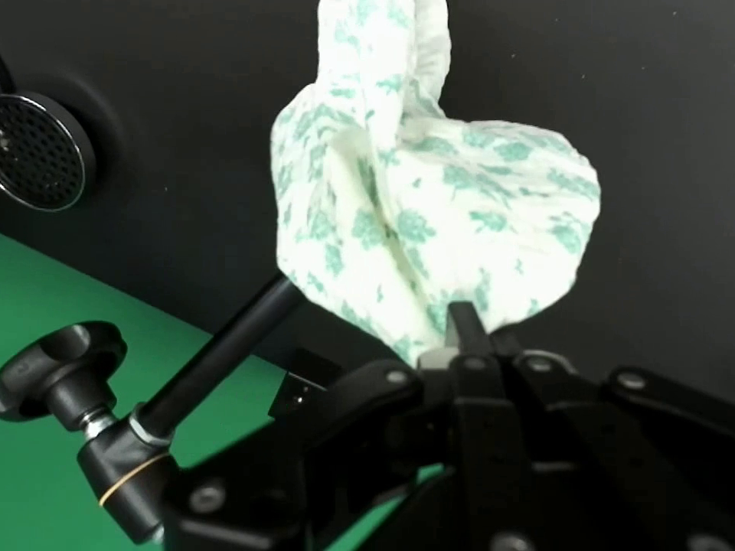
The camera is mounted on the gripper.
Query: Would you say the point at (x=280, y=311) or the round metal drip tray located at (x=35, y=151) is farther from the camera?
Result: the round metal drip tray located at (x=35, y=151)
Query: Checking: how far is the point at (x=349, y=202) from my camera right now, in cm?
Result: Maybe 16.3 centimetres.
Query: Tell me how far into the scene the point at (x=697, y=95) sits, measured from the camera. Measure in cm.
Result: The camera is 34.6 centimetres from the point at (x=697, y=95).
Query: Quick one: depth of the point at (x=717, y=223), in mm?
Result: It's roughly 386 millimetres from the lens.
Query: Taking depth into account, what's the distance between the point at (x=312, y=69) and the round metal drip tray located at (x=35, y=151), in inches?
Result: 8.7 inches or so.
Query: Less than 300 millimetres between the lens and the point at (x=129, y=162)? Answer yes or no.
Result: no
